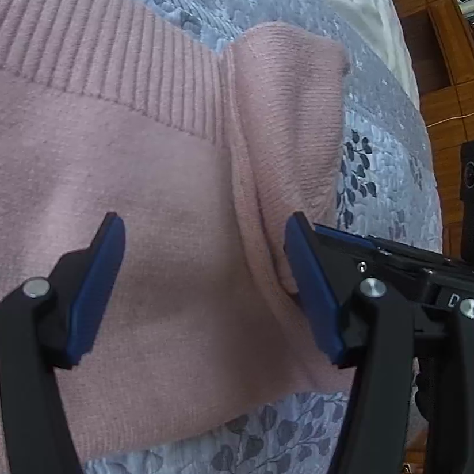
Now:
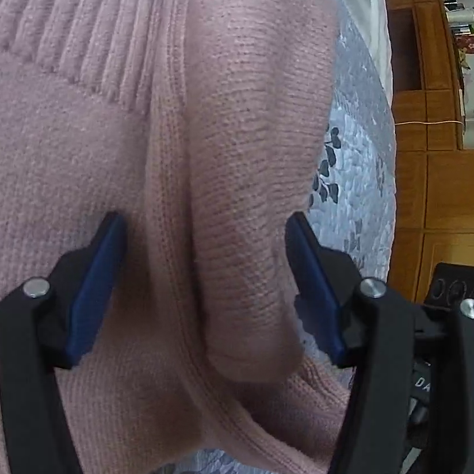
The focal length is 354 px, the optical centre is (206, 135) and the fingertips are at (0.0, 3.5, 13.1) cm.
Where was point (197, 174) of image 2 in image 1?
[261, 183]
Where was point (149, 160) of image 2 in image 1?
[234, 178]
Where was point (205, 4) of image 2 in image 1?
[247, 84]
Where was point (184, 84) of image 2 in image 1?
[246, 130]
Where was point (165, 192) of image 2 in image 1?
[246, 197]
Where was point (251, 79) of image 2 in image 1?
[280, 125]
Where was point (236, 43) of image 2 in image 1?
[269, 105]
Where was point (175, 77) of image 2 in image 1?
[241, 125]
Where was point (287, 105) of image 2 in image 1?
[302, 131]
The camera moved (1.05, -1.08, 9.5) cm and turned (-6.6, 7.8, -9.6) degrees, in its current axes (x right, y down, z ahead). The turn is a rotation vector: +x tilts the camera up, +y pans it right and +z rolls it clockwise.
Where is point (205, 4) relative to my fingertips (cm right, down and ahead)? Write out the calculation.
Same point in image 1: (247, 84)
Lens distortion: too large to triangulate
Estimated depth ~ 12.4 cm
Right of the camera ~ 0.0 cm
Down from the camera ~ -4.8 cm
From the fingertips = (right, down, depth) - fingertips = (0.0, -4.8, 12.4) - (0.0, 3.5, 13.1) = (0.0, -8.3, -0.7) cm
Would the fingertips close on that exact spot? no
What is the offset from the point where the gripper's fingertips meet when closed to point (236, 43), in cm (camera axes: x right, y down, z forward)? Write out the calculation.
Same point in image 1: (269, 105)
Lens distortion: too large to triangulate
Estimated depth ~ 11.5 cm
Right of the camera = (x - centre x) * depth / focal length = (236 - 206) * 11.5 / 354 = 1.0 cm
Down from the camera = (y - centre y) * depth / focal length = (43 - 135) * 11.5 / 354 = -3.0 cm
From the fingertips = (right, down, depth) - fingertips = (1.0, -3.0, 11.5) - (0.0, 3.5, 13.1) = (1.0, -6.5, -1.6) cm
Would the fingertips close on that exact spot? no
